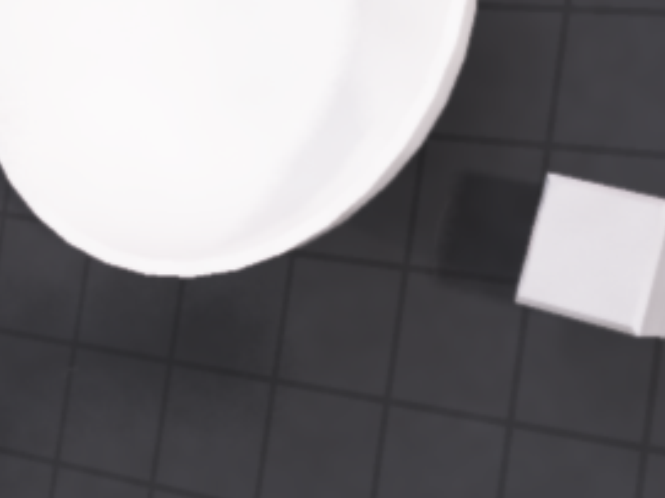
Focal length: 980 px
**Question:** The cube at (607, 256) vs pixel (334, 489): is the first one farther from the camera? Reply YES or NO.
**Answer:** NO

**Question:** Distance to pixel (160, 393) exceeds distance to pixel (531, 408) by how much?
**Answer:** My estimate is 5.7 centimeters.

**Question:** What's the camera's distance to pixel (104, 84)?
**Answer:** Looks like 27.0 centimeters.

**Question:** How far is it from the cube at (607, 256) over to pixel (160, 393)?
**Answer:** They're about 13.5 centimeters apart.

